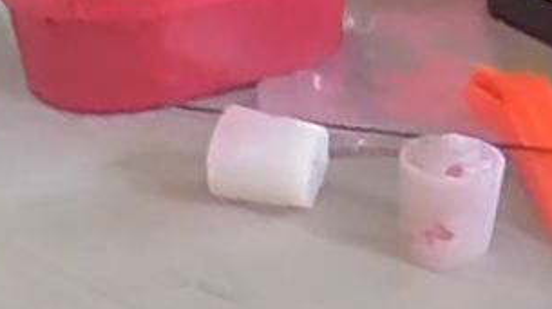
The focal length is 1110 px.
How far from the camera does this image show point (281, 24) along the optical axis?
0.560 m

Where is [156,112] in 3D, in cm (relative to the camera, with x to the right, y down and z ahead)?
(-5.8, -2.0, 54.3)

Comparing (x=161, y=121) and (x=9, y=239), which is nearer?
(x=9, y=239)

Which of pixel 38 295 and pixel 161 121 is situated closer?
pixel 38 295

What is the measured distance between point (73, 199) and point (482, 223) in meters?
0.180

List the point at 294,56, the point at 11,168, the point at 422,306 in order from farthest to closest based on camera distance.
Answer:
1. the point at 294,56
2. the point at 11,168
3. the point at 422,306

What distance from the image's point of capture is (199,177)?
0.476 metres

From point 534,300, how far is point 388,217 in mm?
71

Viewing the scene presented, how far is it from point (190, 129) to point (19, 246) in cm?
10.6

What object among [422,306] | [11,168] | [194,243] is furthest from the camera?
[11,168]

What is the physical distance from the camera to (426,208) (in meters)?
0.405

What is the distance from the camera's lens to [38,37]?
0.553 m

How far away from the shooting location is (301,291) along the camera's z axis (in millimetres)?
407

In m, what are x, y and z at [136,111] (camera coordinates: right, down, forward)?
(-0.069, -0.022, 0.557)

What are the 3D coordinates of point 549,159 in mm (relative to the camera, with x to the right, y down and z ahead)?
(113, 2, 452)

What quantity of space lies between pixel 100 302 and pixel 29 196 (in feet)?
0.306

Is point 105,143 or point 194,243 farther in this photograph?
point 105,143

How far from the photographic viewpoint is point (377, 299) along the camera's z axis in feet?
1.327

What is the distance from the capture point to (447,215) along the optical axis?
40.3 centimetres

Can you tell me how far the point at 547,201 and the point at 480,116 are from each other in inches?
2.92

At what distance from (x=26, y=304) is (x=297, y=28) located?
22.0 cm

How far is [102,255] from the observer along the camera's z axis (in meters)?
0.445

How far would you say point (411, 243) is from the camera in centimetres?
41.6
